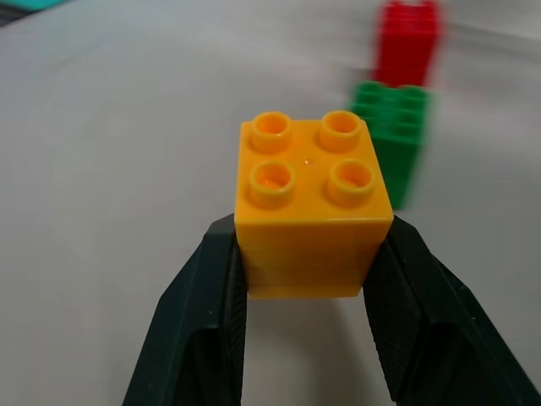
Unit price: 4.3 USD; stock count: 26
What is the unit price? The unit price is 4.3 USD.
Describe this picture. A black two-fingered gripper holds a yellow-orange toy block above a plain light grey surface, with a green block and a red block blurred in the background.
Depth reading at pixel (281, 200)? About 7.0 cm
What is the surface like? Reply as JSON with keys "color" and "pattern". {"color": "light grey", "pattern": "plain"}
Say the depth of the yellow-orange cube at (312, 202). About 7.2 cm
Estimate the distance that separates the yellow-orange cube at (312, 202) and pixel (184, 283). About 3.1 cm
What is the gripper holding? The gripper is holding a yellow-orange toy building block with four studs on top.
